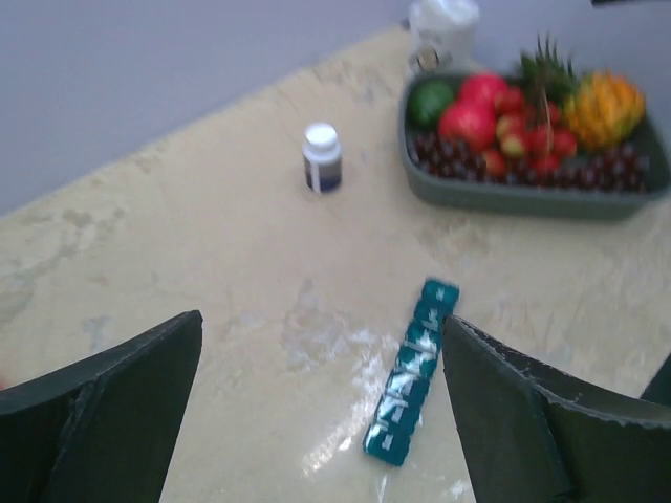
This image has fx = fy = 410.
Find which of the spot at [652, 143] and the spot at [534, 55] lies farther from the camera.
the spot at [534, 55]
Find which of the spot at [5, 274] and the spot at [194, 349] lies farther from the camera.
the spot at [5, 274]
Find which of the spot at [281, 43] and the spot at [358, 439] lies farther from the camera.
the spot at [281, 43]
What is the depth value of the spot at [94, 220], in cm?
approx. 55.0 cm
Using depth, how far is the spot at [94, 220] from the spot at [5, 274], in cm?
approx. 11.9 cm
